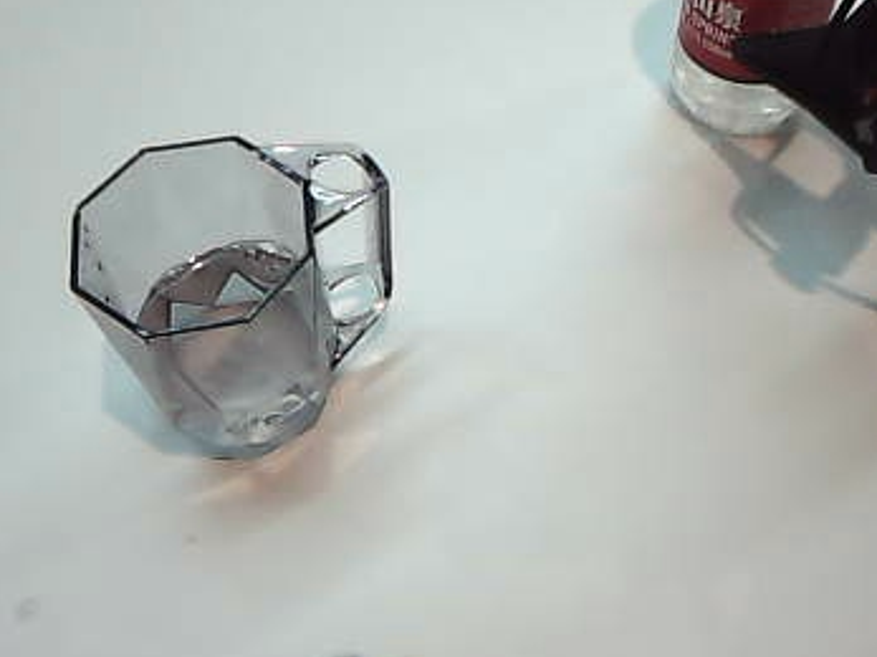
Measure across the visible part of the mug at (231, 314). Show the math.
Actual span ≈ 12.3 cm
Endpoints: (231, 137), (231, 456)
Span in pixels = 456 - 137 = 319 px
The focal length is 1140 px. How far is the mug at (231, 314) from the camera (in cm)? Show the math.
Depth = focal length · actual span / span in pixels = 1140 · 12.3 / 319 = 44.0 cm
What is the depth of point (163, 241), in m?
0.42
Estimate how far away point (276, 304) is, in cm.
36.2
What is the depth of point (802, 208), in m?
0.51
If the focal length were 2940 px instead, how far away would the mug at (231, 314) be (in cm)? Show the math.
Depth = focal length · actual span / span in pixels = 2940 · 12.3 / 319 = 113.4 cm
